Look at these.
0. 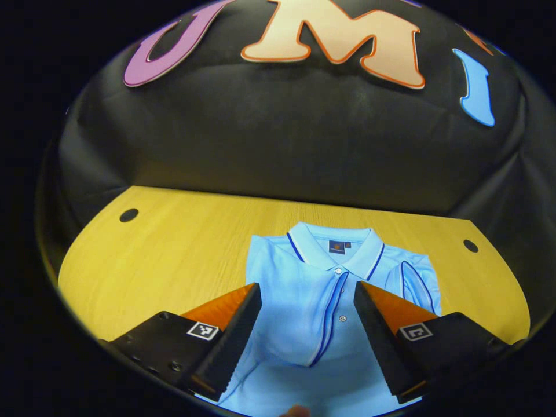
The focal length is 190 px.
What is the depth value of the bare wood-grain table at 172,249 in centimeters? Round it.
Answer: About 27cm.
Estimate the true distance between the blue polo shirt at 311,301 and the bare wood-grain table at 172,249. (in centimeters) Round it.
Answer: About 23cm.
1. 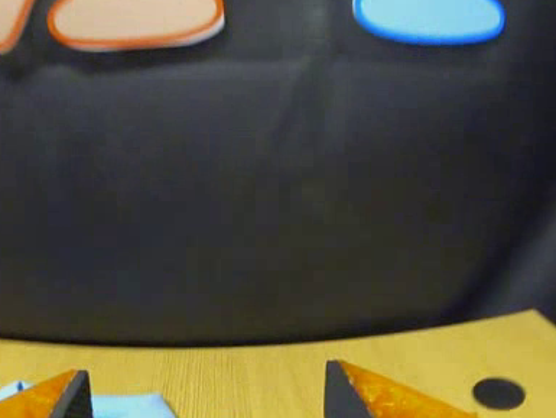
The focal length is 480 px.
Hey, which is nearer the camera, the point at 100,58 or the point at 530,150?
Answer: The point at 100,58.
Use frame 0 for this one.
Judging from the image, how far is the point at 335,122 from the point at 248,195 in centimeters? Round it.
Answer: About 26cm.
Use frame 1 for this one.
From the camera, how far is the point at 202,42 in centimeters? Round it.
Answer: About 35cm.
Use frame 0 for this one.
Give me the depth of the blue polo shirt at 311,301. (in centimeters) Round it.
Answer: About 19cm.
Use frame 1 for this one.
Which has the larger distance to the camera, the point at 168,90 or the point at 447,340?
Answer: The point at 447,340.
